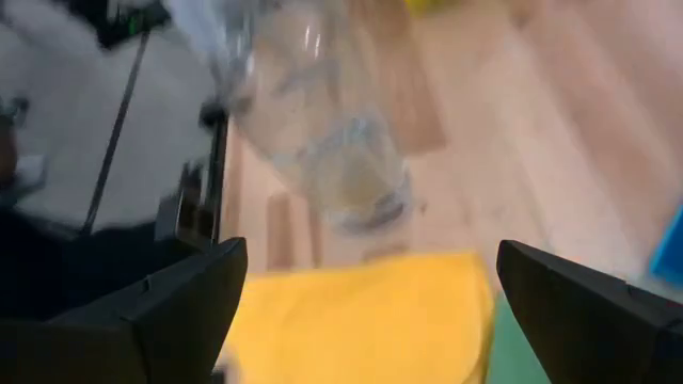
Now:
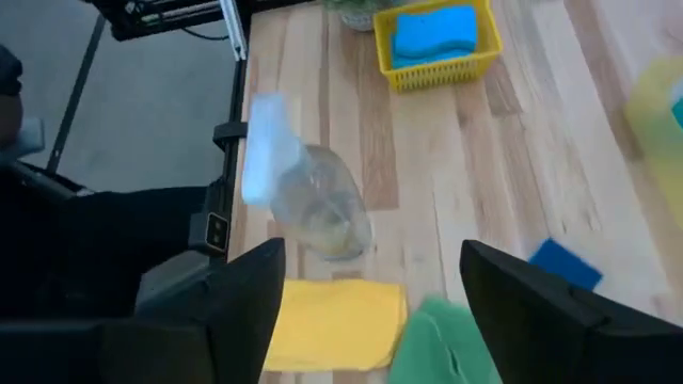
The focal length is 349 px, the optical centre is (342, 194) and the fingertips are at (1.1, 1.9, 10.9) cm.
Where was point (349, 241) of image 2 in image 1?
[380, 189]
